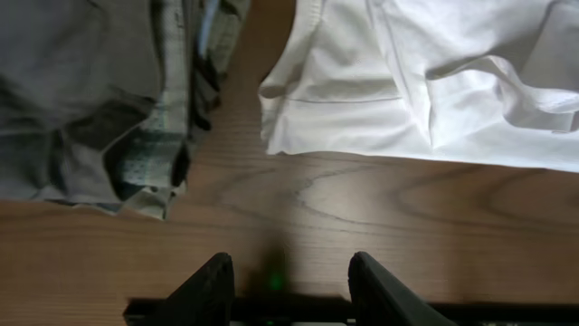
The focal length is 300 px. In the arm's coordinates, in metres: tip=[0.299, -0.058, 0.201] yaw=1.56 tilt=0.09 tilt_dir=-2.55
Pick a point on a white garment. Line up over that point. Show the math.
White garment: pixel (429, 80)
Going straight down, the gripper lands at: (301, 126)
Offset right in the picture ≈ 0.110 m
Offset up in the picture ≈ 0.039 m
Picture right, in the arm's axes = (cos(yaw), sin(yaw)) = (cos(1.56), sin(1.56)) = (0.011, 1.000)
Picture up, in the arm's axes = (-sin(yaw), cos(yaw)) = (-1.000, 0.011)
Move = offset right × picture right + offset up × picture up = 0.110 × (0.011, 1.000) + 0.039 × (-1.000, 0.011) = (-0.038, 0.110) m
Goal = tip + move = (0.299, -0.058) + (-0.038, 0.110) = (0.261, 0.052) m
Distance to move = √((-0.038)² + 0.110²) = 0.116 m
Lined up to begin with (within 0.02 m)? 0.116 ≥ 0.02, so no
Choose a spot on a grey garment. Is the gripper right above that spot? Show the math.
Grey garment: pixel (79, 90)
Going straight down, the gripper lands at: (301, 126)
Offset right in the picture ≈ -0.183 m
Offset up in the picture ≈ 0.031 m
Picture right, in the arm's axes = (cos(yaw), sin(yaw)) = (cos(1.56), sin(1.56)) = (0.011, 1.000)
Picture up, in the arm's axes = (-sin(yaw), cos(yaw)) = (-1.000, 0.011)
Move = offset right × picture right + offset up × picture up = -0.183 × (0.011, 1.000) + 0.031 × (-1.000, 0.011) = (-0.033, -0.183) m
Goal = tip + move = (0.299, -0.058) + (-0.033, -0.183) = (0.266, -0.241) m
Distance to move = √((-0.033)² + (-0.183)²) = 0.186 m
Lined up (within 0.02 m)? 0.186 ≥ 0.02, so no
